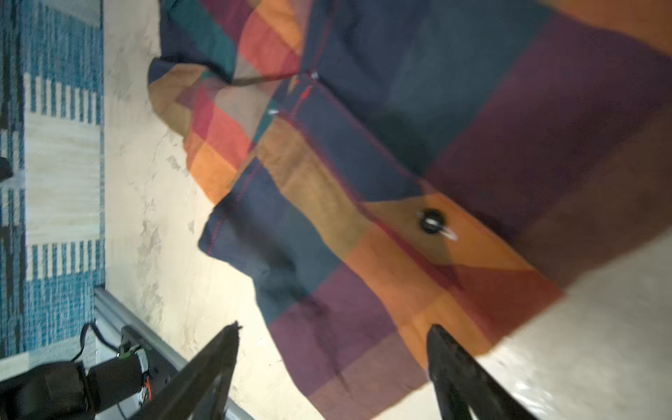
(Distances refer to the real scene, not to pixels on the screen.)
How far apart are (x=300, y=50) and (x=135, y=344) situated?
0.512 metres

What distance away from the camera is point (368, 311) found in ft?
0.474

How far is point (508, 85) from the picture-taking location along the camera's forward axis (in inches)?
4.06

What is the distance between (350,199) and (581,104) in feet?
0.335

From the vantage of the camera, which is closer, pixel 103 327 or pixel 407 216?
pixel 407 216

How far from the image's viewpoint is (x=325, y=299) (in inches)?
6.46

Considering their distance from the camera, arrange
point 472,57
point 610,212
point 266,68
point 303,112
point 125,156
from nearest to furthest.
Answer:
point 610,212, point 472,57, point 303,112, point 266,68, point 125,156

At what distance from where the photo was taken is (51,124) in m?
0.500

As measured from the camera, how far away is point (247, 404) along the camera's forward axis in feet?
0.828

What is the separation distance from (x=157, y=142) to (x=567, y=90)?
1.483ft

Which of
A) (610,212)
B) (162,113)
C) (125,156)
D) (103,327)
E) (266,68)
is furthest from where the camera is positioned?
(103,327)

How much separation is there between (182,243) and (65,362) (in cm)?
22.6

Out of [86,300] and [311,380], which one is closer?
[311,380]

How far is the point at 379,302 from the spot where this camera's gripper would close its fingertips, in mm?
54

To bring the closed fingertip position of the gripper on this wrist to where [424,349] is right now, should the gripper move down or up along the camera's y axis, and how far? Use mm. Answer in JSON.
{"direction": "down", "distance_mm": 19}

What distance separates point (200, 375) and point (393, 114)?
0.442ft

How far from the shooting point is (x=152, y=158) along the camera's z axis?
37.2cm

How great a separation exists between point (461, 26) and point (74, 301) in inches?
33.17

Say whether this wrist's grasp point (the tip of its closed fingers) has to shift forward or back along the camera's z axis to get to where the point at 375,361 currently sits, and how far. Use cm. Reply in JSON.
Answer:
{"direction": "forward", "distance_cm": 4.3}

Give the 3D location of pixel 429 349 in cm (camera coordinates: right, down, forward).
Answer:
(3.8, 5.2, 9.2)

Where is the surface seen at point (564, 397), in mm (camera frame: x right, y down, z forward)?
(113, 87, 115)

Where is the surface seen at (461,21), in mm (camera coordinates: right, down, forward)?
(61, -82, 112)

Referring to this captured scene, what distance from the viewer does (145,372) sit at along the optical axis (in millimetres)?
373

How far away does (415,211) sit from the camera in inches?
4.66

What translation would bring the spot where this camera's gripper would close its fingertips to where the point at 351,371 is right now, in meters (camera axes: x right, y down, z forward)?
(0.013, 0.044, 0.051)

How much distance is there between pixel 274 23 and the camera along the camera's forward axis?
19.9 cm

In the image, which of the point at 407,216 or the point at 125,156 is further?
the point at 125,156
